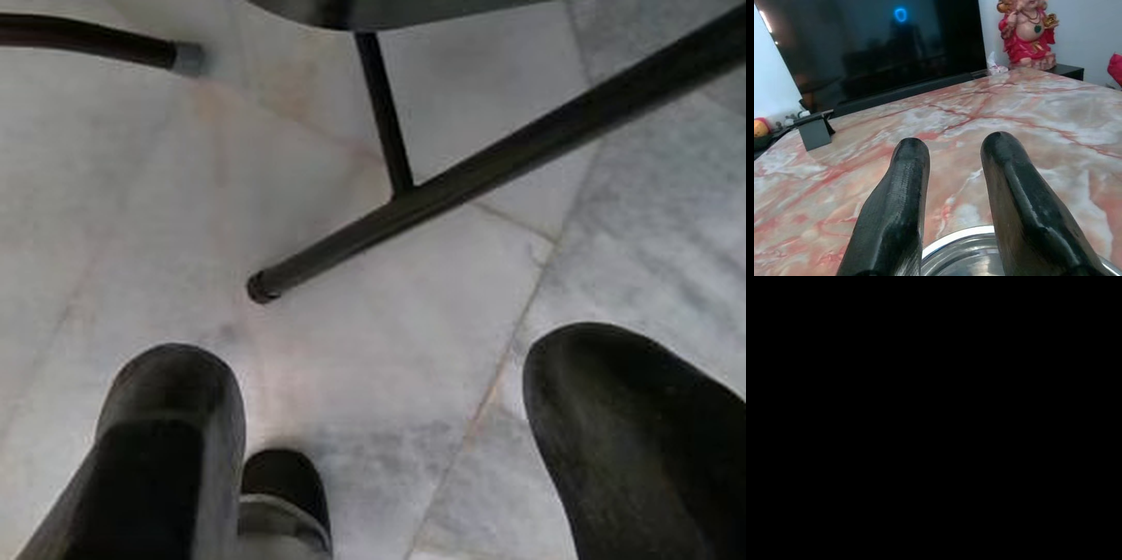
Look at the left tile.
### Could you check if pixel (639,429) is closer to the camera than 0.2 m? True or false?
true

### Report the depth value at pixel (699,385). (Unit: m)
0.083 m

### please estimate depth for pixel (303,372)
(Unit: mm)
625 mm

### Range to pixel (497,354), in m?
0.643 m

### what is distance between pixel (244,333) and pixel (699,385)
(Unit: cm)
55.8 cm

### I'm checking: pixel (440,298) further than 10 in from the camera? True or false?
true

